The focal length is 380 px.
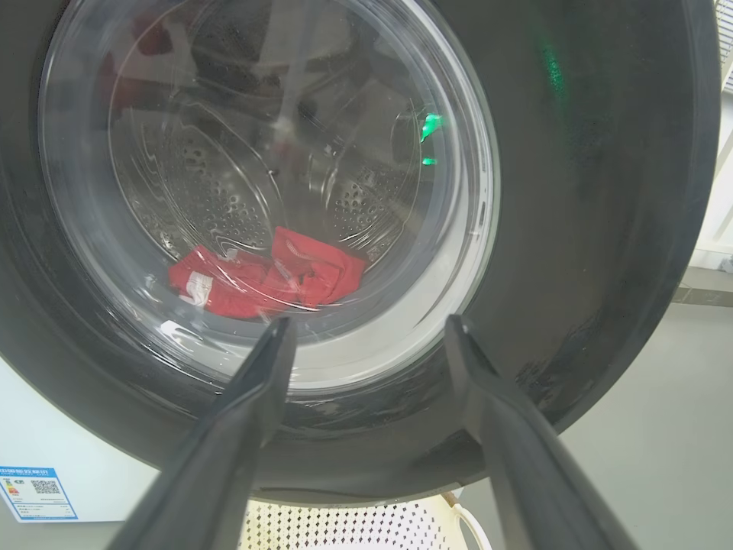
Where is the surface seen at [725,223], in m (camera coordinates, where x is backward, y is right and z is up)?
(-1.312, 1.334, 0.191)

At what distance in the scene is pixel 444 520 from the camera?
16.71 inches

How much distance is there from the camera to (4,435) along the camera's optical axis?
34.8 centimetres

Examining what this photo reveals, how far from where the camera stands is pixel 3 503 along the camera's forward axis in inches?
17.47

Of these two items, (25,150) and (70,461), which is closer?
(25,150)

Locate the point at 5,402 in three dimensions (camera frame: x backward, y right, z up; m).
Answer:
(-0.329, -0.330, -0.117)

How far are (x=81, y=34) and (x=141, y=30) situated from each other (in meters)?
0.037

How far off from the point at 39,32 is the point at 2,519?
555 mm

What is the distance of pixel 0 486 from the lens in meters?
0.382

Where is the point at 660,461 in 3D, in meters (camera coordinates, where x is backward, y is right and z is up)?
(-0.681, 0.554, -0.352)

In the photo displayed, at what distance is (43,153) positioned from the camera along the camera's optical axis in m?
0.250

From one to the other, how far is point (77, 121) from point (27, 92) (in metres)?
0.034

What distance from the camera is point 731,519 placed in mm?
583

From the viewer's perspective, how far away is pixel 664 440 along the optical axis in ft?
2.392

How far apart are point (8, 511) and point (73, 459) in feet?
0.602

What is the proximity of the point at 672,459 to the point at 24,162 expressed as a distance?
1021 mm

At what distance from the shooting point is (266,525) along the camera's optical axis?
0.432 metres

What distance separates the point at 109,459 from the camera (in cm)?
38.5

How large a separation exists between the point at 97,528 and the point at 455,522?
430mm
